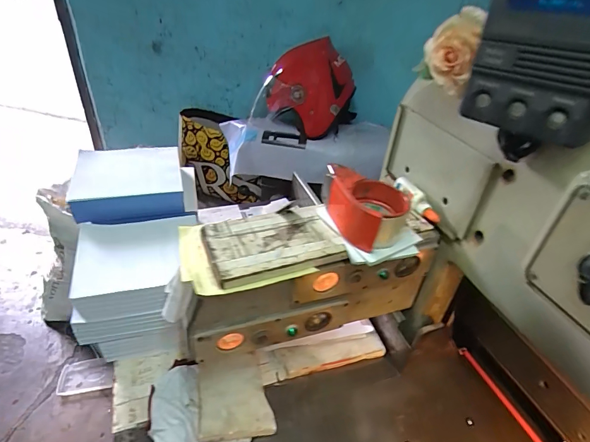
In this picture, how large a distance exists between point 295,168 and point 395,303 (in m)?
0.62

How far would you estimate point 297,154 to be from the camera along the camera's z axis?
112.1 centimetres

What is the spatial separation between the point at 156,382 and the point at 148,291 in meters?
0.17

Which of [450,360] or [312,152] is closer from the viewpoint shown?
[450,360]

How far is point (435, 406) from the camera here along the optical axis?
63.5cm

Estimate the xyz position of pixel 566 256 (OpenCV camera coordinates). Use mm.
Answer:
(231, 30, 317)

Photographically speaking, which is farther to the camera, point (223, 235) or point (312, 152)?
point (312, 152)

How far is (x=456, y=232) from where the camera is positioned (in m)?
0.54

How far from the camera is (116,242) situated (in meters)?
0.73

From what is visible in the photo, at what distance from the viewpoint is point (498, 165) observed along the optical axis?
1.489 ft

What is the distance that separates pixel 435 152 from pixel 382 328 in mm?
337

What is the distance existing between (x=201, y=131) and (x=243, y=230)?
37.29 inches

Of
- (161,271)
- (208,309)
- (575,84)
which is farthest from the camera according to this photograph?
(161,271)

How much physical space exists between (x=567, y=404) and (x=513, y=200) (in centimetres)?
33.2

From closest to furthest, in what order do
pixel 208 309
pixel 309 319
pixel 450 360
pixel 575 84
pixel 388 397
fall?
pixel 575 84 < pixel 208 309 < pixel 309 319 < pixel 388 397 < pixel 450 360

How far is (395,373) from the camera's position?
2.223 ft

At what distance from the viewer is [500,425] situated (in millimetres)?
609

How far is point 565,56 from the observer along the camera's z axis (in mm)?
325

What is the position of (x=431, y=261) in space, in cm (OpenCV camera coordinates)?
(21.8, 6.4, 59.3)

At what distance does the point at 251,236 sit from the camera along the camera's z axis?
0.49 metres

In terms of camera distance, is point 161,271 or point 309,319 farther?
point 161,271

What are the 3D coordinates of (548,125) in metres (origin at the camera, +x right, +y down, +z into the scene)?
(0.241, -0.091, 0.354)

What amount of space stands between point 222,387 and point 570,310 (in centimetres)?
48.5
